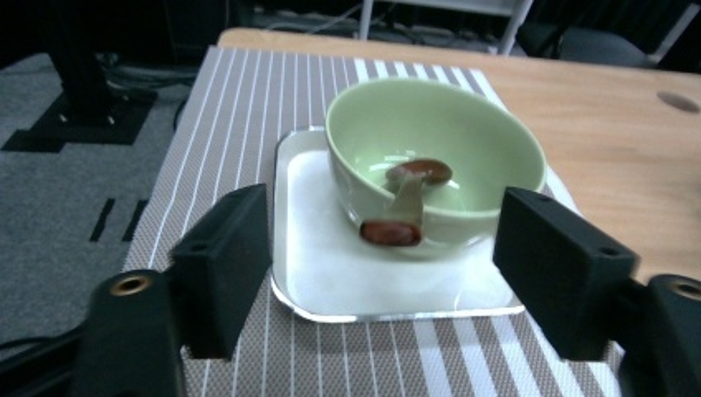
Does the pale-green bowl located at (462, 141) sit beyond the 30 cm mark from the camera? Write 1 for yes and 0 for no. 0
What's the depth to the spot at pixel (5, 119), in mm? Roughly 1154 mm
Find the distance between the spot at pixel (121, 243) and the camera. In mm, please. Roughly 901 mm
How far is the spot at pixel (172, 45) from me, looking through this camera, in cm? Roughly 136.9 cm
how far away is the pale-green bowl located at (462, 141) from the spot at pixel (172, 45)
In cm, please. Roughly 146.4 cm
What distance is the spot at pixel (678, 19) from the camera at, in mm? Roughly 2024 mm
